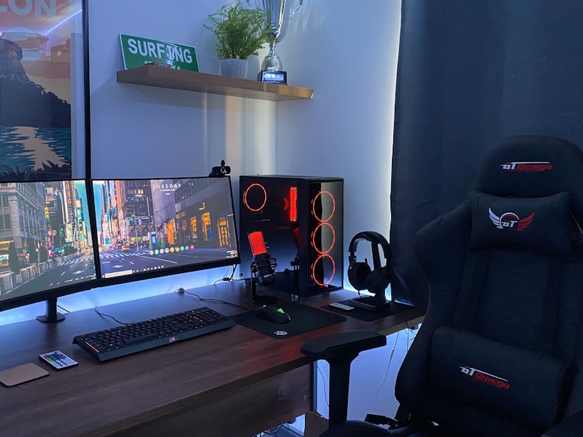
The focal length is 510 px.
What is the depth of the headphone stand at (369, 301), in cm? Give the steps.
Edge pixels: (348, 304), (389, 301)
True span parallel to the image plane ≈ 14.1 cm
Span in the image = sqrt((389 - 348)^2 + (304 - 301)^2) = 41 px
Distance from the camera = focal length * true span / span in the image = 510 * 14.1 / 41 = 175.4 cm
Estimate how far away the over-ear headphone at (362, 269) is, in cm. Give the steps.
Edge pixels: (375, 231), (375, 296)
True span parallel to the image plane ≈ 23.0 cm
Span in the image = 296 - 231 = 65 px
Distance from the camera = focal length * true span / span in the image = 510 * 23.0 / 65 = 180.5 cm
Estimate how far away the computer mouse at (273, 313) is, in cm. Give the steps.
Edge pixels: (256, 311), (290, 317)
True span parallel to the image plane ≈ 10.6 cm
Span in the image = sqrt((290 - 256)^2 + (317 - 311)^2) = 35 px
Distance from the camera = focal length * true span / span in the image = 510 * 10.6 / 35 = 154.5 cm
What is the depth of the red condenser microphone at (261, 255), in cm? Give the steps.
Edge pixels: (260, 231), (265, 285)
True span parallel to the image plane ≈ 20.0 cm
Span in the image = sqrt((265 - 260)^2 + (285 - 231)^2) = 54 px
Distance from the camera = focal length * true span / span in the image = 510 * 20.0 / 54 = 188.9 cm
